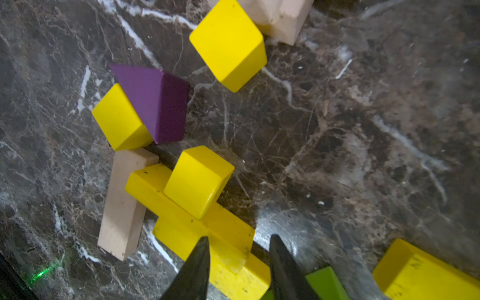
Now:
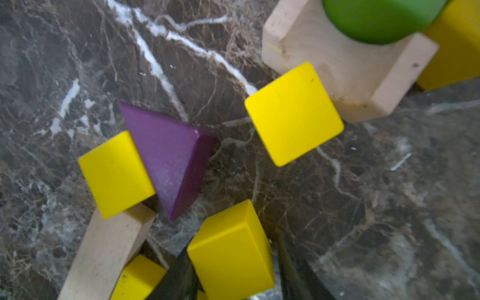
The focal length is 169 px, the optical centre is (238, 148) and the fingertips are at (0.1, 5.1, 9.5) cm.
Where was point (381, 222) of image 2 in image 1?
[333, 127]
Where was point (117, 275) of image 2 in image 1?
[136, 200]
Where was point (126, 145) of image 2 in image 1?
[118, 93]
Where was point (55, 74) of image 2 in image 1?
[73, 66]
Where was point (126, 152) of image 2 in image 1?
[119, 98]
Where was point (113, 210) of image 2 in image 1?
[118, 142]
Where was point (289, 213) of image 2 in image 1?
[255, 135]
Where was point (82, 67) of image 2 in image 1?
[89, 55]
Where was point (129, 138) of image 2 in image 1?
[120, 88]
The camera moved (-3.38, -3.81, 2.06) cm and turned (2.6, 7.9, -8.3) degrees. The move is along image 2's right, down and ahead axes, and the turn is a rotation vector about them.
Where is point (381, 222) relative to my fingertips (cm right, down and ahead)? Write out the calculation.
Match in image 1: (333, 127)
Lens distortion: small
Without the rotation = (333, 127) rotated by (-2.6, -7.9, 8.3) degrees = (306, 147)
Parallax in x = 306 − 381 = -75 px
Pixels from centre = 306 − 238 = 68 px
Depth = (focal length × move right − pixels from centre × move ahead) / parallax = (169 × (-3.38) − 68 × 2.06) / (-75) = (-571.22 − 140.08) / (-75) = -711.3 / (-75) = 9.5 cm
Right of the camera ≈ 8.0 cm
Down from the camera ≈ 3.9 cm
Offset = (right, down, depth) − fingertips = (8.0, 3.9, 9.5) − (0.1, 5.1, 9.5) = (7.9, -1.2, 0.0) cm
Would the fingertips close on that exact spot? no
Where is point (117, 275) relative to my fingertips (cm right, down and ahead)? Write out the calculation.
Match in image 1: (136, 200)
Lens distortion: small
Without the rotation = (136, 200) rotated by (-2.6, -7.9, 8.3) degrees = (91, 195)
Parallax in y = 195 − 275 = -80 px
Pixels from centre = 195 − 148 = 47 px
Depth = (focal length × move down − pixels from centre × move ahead) / parallax = (169 × (-3.81) − 47 × 2.06) / (-80) = (-643.89 − 96.82) / (-80) = -740.71 / (-80) = 9.3 cm
Right of the camera ≈ -6.7 cm
Down from the camera ≈ 6.5 cm
Offset = (right, down, depth) − fingertips = (-6.7, 6.5, 9.3) − (0.1, 5.1, 9.5) = (-6.8, 1.4, -0.2) cm
Would the fingertips close on that exact spot? no
